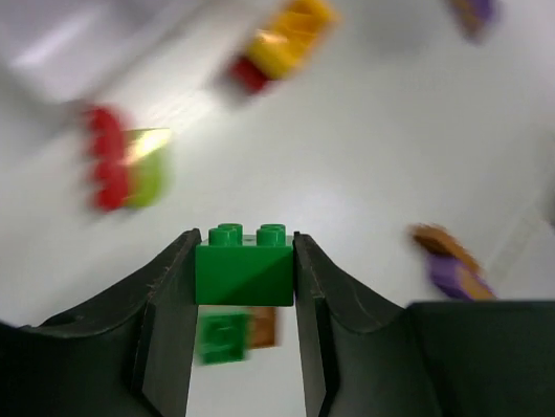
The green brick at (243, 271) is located 19 millimeters from the end effector's fingertips.
